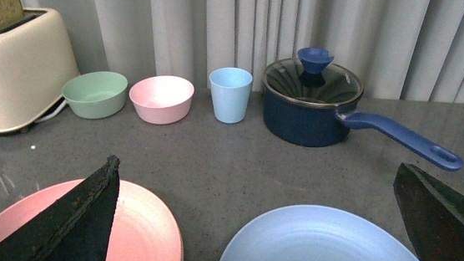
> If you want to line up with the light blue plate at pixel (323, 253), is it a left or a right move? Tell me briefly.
Confirmed: right.
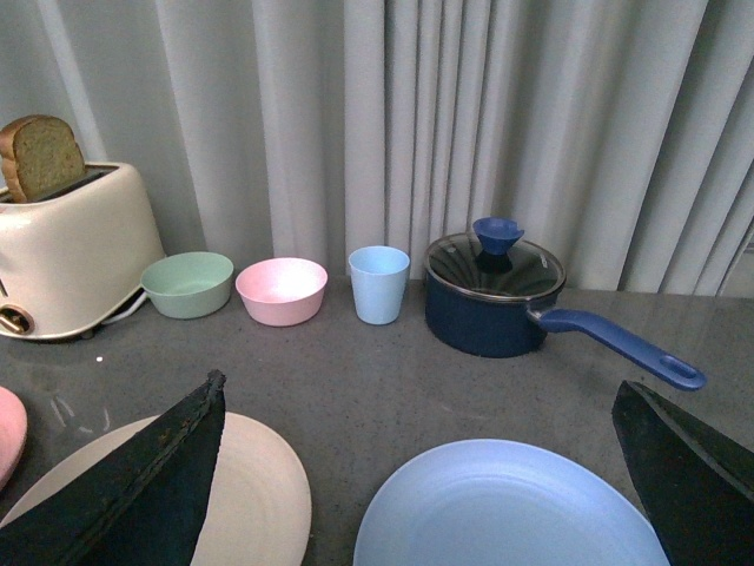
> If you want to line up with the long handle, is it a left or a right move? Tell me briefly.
Confirmed: right.
